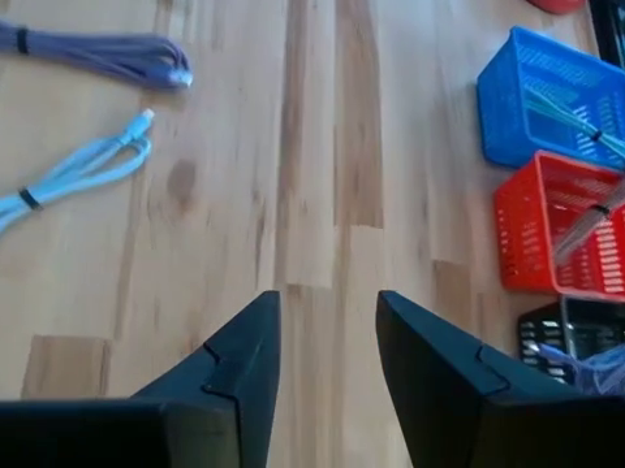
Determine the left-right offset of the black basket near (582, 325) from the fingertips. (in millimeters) 228 right
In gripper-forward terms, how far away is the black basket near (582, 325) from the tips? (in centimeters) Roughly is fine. 20
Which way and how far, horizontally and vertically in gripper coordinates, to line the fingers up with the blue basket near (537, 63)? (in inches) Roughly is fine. 9 right, 3 up
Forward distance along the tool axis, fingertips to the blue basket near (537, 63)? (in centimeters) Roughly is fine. 33
